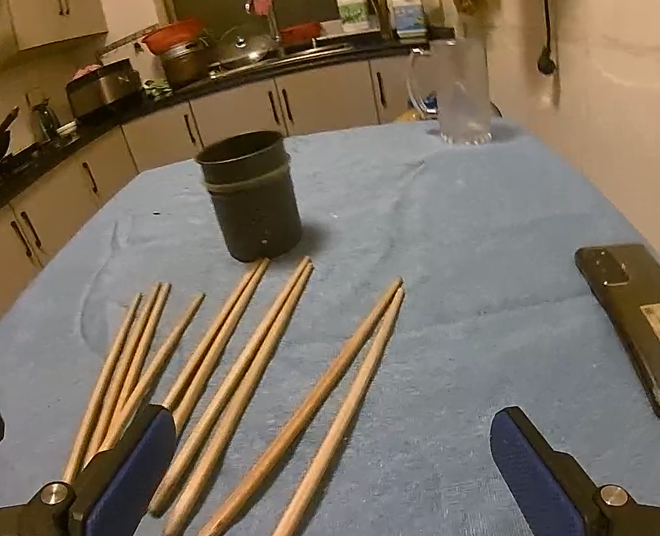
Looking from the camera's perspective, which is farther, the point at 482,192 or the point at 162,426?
the point at 482,192

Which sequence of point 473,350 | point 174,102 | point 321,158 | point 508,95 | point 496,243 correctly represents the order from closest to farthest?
point 473,350
point 496,243
point 321,158
point 508,95
point 174,102

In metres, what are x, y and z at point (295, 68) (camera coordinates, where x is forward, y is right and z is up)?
(1.398, -0.132, 0.762)

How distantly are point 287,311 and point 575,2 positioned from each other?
0.663 meters

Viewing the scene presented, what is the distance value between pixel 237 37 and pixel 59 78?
1.010 m

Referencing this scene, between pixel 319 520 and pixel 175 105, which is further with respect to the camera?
pixel 175 105

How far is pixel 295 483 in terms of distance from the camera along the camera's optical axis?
17.7cm

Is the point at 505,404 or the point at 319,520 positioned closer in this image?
the point at 319,520

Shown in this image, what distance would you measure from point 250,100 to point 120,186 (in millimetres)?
648

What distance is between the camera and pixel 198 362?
0.259 meters

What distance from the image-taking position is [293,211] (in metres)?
0.364

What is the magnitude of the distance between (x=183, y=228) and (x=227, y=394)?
0.916ft

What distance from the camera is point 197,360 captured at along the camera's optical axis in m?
0.259

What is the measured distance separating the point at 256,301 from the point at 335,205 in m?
0.159

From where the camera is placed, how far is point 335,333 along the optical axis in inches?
10.46

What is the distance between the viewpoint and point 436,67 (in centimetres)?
49.8

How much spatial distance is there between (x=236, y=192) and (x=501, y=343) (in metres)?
0.229

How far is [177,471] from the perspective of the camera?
0.185 meters

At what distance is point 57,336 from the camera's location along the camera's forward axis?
32.1cm

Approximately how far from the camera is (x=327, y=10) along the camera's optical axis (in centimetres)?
177.1

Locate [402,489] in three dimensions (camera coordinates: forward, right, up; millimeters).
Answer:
(166, 34, -103)

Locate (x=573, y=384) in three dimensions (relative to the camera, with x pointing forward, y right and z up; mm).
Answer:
(192, 139, -64)

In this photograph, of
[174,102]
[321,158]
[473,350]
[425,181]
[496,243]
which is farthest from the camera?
[174,102]
